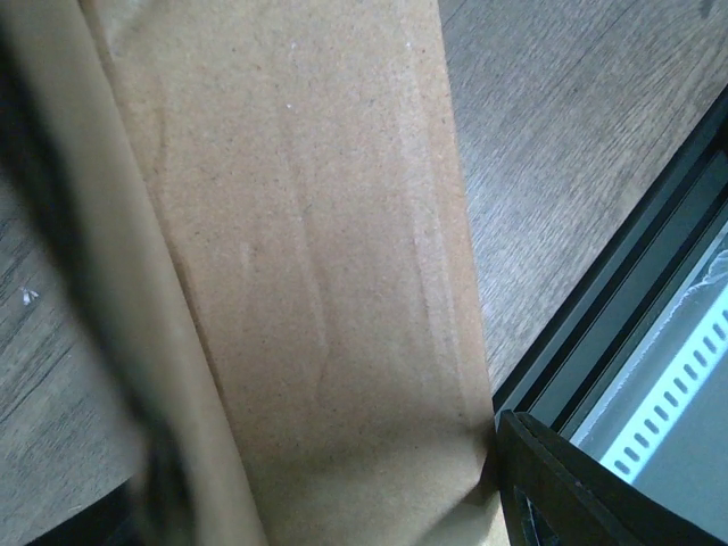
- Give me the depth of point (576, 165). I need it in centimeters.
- 23.0 cm
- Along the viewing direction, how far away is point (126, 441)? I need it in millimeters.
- 182 mm
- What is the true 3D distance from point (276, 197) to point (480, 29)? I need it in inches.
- 7.0 in
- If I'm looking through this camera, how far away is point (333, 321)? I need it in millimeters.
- 72 mm
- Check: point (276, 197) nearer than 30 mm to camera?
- No
